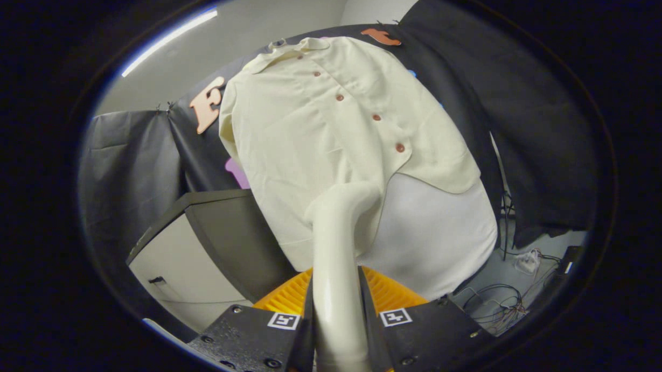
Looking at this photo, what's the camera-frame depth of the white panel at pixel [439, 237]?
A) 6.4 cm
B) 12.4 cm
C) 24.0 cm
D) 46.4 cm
C) 24.0 cm
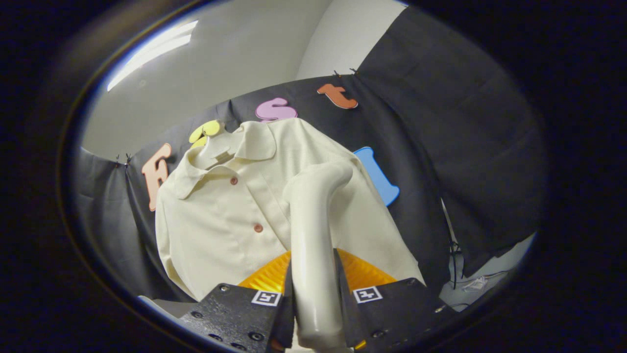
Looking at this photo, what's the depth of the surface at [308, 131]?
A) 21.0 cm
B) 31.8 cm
B) 31.8 cm
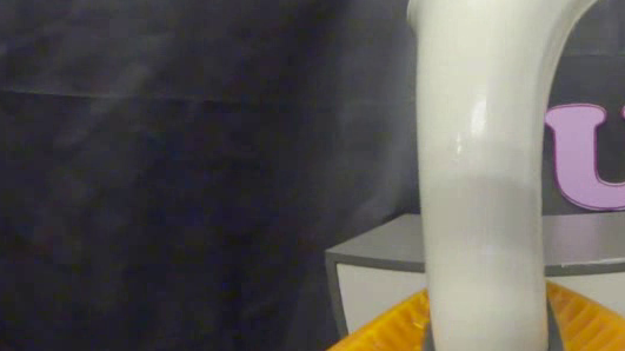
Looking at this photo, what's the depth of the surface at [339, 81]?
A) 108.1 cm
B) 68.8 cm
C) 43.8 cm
B) 68.8 cm
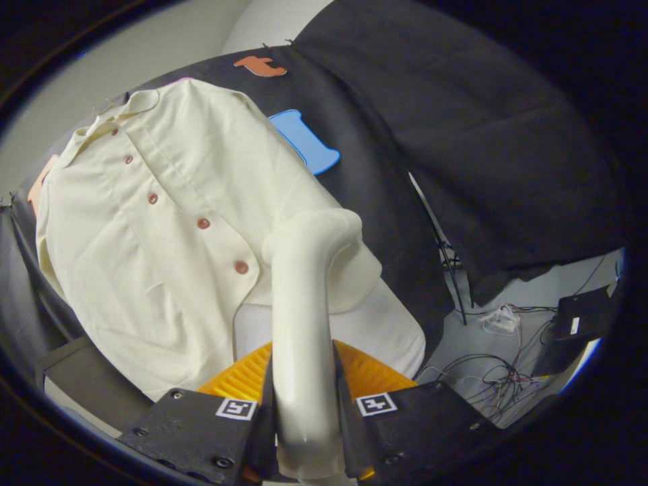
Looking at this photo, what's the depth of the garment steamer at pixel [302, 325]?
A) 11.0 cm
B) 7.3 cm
A) 11.0 cm
